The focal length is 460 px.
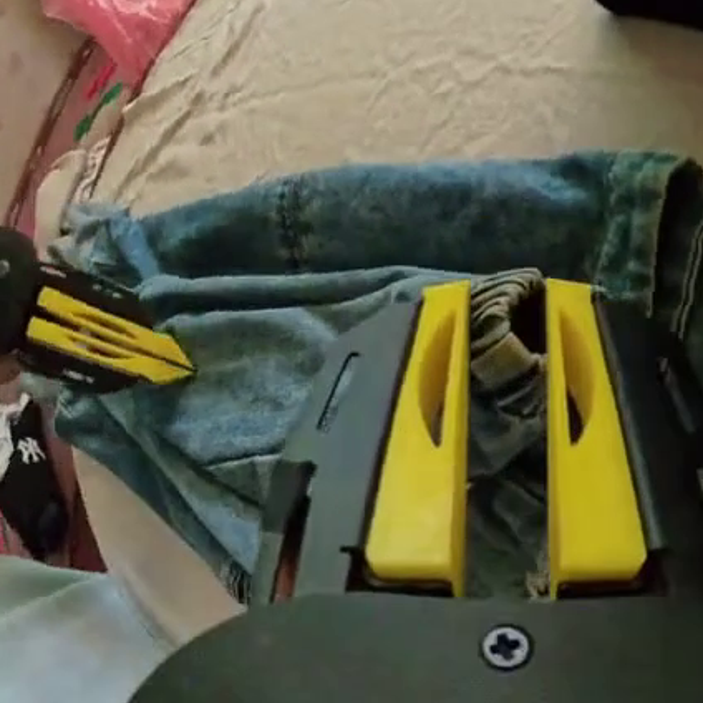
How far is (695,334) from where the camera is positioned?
174mm

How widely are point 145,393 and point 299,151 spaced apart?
241 millimetres

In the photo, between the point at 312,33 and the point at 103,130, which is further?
the point at 103,130

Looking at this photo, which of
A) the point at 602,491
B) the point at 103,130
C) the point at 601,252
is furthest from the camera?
the point at 103,130

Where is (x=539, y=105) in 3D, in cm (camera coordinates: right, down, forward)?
(11.7, -16.3, 26.0)

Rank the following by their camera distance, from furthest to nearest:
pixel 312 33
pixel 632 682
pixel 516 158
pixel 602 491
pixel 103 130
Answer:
pixel 103 130 > pixel 312 33 > pixel 516 158 > pixel 602 491 > pixel 632 682

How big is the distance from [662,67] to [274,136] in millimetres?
346

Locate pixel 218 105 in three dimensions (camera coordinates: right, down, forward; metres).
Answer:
(-0.175, -0.282, 0.510)

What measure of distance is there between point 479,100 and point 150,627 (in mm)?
600

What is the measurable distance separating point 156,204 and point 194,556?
1.292ft

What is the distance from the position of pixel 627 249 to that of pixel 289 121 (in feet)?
1.128

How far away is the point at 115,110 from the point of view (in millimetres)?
1071

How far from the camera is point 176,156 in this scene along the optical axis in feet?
1.790

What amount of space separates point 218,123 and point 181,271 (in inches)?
7.70

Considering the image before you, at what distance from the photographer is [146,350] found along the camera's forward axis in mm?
328

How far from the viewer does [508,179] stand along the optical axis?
233 millimetres

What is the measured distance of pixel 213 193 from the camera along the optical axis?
47.1 centimetres

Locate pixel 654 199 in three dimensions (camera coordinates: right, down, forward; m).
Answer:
(0.134, -0.068, 0.171)

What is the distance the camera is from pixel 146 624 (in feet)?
1.524

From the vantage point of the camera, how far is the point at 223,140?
0.484m

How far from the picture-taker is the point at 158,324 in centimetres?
35.9

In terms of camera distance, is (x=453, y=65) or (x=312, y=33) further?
(x=312, y=33)

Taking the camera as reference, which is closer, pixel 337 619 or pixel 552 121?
pixel 337 619
